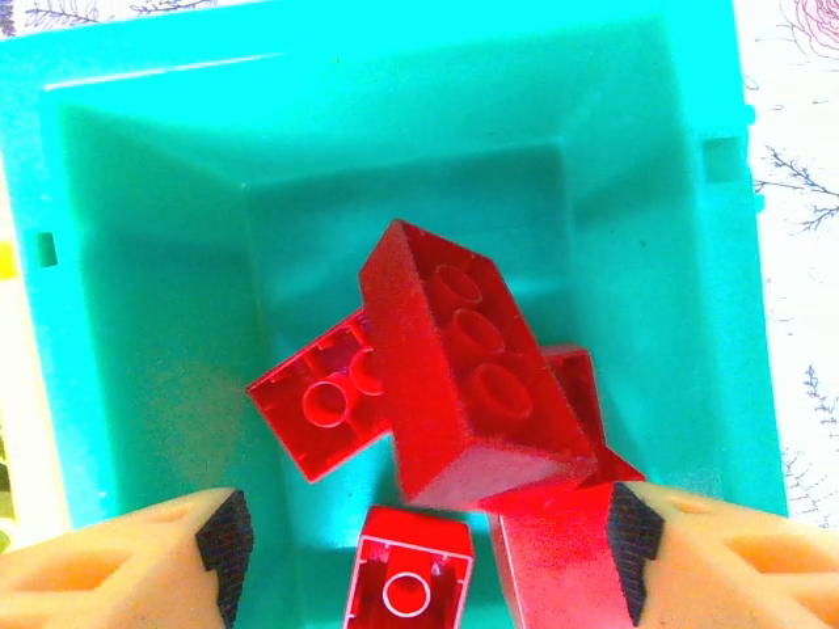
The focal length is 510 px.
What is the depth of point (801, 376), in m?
0.155
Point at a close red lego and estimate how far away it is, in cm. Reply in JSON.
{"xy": [412, 573], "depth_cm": 14.0}
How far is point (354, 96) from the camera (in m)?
0.105
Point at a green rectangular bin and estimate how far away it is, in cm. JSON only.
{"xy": [211, 164], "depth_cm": 13.4}
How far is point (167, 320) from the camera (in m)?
0.112
